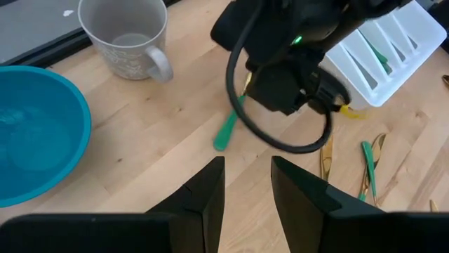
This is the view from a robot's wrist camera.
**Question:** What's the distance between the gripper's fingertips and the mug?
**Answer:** 13.1 in

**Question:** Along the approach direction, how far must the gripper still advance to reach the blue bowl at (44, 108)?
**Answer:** 7.2 in

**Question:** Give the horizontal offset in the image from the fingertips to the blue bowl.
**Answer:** Left 9.6 in

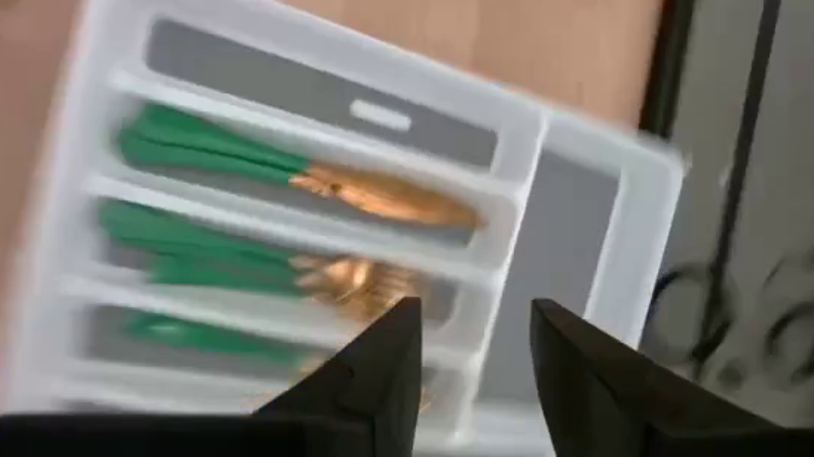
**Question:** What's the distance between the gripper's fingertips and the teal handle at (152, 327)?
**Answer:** 10.3 in

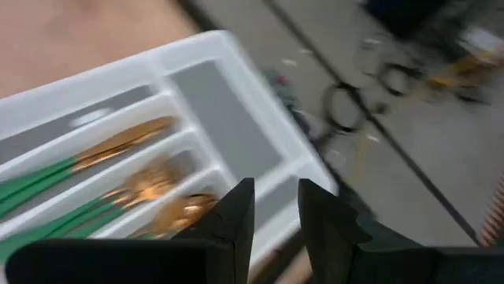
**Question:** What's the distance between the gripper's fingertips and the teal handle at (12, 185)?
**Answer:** 12.9 in

